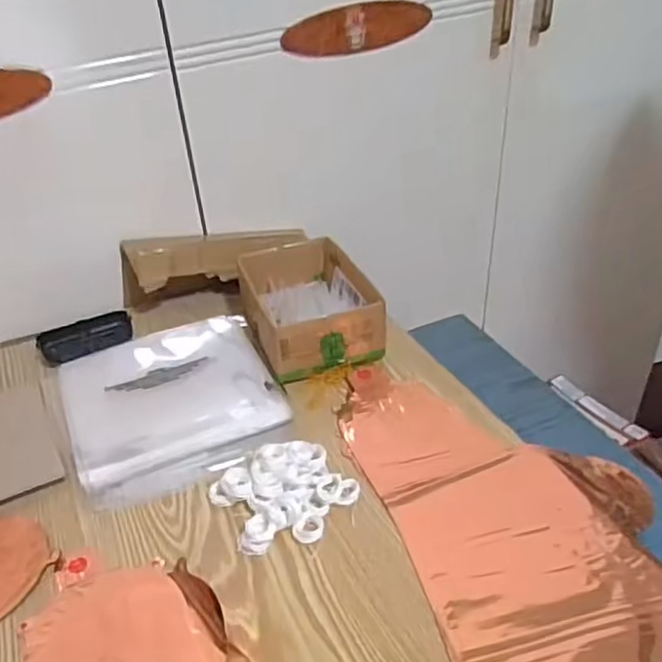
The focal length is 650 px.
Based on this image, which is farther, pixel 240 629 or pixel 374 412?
pixel 374 412

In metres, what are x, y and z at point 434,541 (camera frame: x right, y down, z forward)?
(0.084, 0.171, 0.516)

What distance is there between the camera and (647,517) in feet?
1.794

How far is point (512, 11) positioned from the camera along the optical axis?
36.26 inches

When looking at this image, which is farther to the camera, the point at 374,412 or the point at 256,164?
the point at 256,164

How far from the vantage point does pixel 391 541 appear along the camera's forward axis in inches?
20.45

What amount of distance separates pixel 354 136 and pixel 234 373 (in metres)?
0.405

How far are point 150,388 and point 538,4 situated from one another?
2.402 ft

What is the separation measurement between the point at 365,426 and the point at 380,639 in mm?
229

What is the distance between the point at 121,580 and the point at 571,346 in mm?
1004

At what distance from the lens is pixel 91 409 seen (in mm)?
661

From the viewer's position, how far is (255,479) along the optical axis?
559 millimetres

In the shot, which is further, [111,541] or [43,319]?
[43,319]

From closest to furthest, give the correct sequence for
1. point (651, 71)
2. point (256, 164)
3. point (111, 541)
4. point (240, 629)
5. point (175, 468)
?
point (240, 629)
point (111, 541)
point (175, 468)
point (256, 164)
point (651, 71)

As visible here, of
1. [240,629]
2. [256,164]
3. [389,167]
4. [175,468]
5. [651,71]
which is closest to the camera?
[240,629]

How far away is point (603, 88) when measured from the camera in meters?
1.065

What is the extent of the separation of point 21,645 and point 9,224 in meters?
0.637

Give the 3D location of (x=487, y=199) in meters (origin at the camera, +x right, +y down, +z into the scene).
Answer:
(0.244, -0.202, 1.059)

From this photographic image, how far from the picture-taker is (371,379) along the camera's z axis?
70.1 centimetres

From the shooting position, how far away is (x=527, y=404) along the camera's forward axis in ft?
2.230

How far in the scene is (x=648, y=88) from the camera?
1.074m

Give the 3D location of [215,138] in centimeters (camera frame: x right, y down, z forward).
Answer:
(-14.6, -23.9, 83.8)

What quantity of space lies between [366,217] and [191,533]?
0.575 metres
